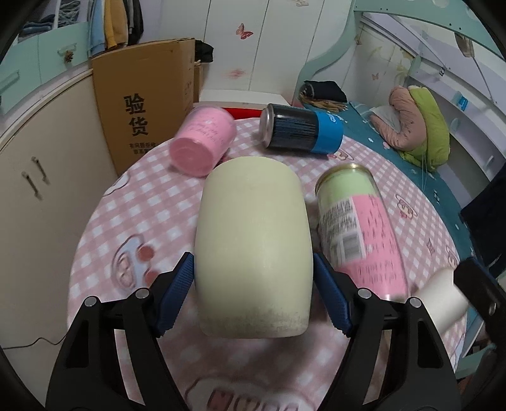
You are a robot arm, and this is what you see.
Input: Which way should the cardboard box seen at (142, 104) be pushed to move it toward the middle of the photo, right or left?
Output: right
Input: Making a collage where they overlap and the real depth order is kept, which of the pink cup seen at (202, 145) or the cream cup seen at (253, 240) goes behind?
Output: the pink cup
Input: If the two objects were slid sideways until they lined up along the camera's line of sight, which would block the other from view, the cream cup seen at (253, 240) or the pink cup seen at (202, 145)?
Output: the cream cup
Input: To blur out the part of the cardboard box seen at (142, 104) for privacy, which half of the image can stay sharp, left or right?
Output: right
